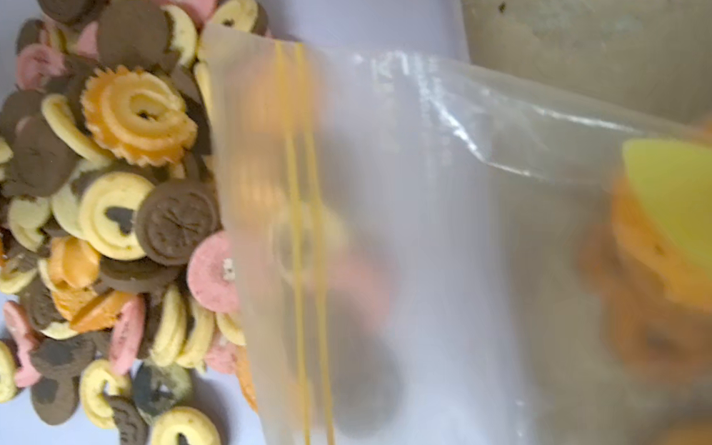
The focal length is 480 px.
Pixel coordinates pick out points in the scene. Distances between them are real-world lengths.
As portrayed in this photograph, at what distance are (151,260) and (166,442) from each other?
7.3 centimetres

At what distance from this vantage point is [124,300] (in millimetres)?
167

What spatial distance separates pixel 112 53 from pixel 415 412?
0.171 metres

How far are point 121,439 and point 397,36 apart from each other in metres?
0.195

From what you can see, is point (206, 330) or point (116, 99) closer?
point (116, 99)

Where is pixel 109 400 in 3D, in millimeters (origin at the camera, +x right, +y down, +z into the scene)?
(-111, 75, 202)

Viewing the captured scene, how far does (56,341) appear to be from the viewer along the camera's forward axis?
0.679ft

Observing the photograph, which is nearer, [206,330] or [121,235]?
[121,235]

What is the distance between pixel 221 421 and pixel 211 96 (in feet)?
0.405

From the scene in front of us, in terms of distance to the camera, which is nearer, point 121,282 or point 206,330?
point 121,282

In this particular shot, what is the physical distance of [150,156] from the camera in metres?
0.159

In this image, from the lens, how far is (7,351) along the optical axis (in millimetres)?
220

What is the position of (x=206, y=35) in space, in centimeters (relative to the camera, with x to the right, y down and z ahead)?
(-5.9, -6.8, 18.0)

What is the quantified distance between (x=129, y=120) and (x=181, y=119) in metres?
0.020

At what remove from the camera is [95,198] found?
0.507 feet

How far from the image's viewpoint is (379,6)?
0.600ft

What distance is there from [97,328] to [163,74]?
3.92 inches

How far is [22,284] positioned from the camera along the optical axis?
203mm

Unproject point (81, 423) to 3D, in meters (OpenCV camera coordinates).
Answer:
(-0.134, 0.092, 0.217)

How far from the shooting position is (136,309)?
0.580 feet

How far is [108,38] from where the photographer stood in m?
0.177
